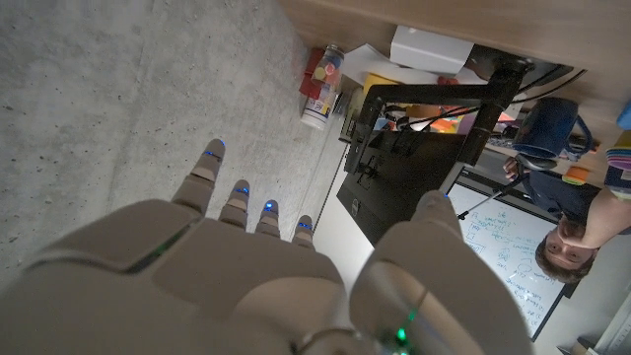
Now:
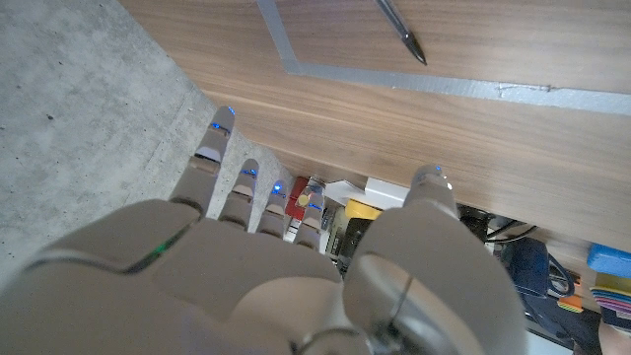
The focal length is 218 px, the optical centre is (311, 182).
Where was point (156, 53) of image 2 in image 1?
out of view
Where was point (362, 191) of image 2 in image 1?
[386, 57]
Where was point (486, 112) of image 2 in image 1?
out of view
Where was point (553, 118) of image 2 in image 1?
out of view
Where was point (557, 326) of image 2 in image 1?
[552, 203]
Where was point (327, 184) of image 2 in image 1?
[346, 55]
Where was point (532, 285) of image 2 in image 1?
[547, 146]
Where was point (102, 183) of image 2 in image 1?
[112, 22]
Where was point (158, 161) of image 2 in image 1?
[162, 1]
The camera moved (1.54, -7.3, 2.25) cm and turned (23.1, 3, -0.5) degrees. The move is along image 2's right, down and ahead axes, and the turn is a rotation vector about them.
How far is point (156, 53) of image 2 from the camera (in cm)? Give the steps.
Match in image 1: out of view, so can't triangulate
Depth by eye ≈ 32.4 cm
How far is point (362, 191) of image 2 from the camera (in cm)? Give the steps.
Match in image 1: (386, 57)
Lens distortion: small, but non-square pixels can throw off triangulation
Depth by eye ≈ 64.5 cm
